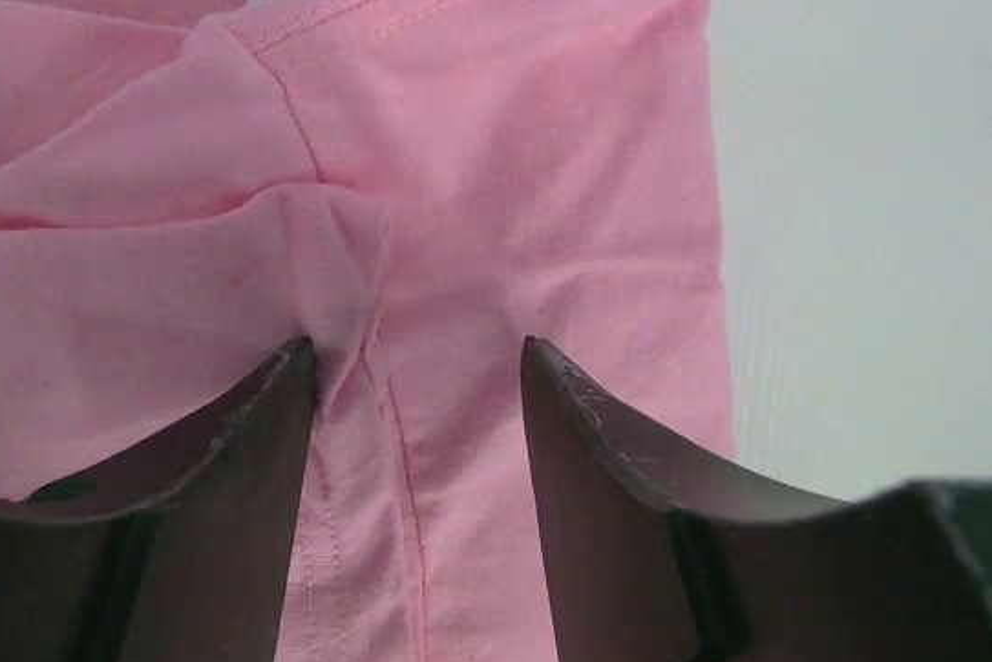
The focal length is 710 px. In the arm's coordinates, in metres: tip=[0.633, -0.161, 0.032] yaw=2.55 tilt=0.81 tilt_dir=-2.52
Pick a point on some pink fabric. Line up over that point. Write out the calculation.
Pink fabric: at (112, 185)
Where the gripper would land: (409, 334)
Gap right in the picture ≈ -0.055 m
Gap up in the picture ≈ 0.032 m
Picture right, in the arm's axes = (cos(yaw), sin(yaw)) = (cos(2.55), sin(2.55)) = (-0.830, 0.558)
Picture up, in the arm's axes = (-sin(yaw), cos(yaw)) = (-0.558, -0.830)
Move = gap right * picture right + gap up * picture up = -0.055 * (-0.830, 0.558) + 0.032 * (-0.558, -0.830) = (0.028, -0.057) m
Target = tip + move = (0.633, -0.161) + (0.028, -0.057) = (0.661, -0.218) m
Distance to move = sqrt(0.028^2 + (-0.057)^2) = 0.064 m
Lined up before the move (within 0.02 m)? 0.064 >= 0.02, so no
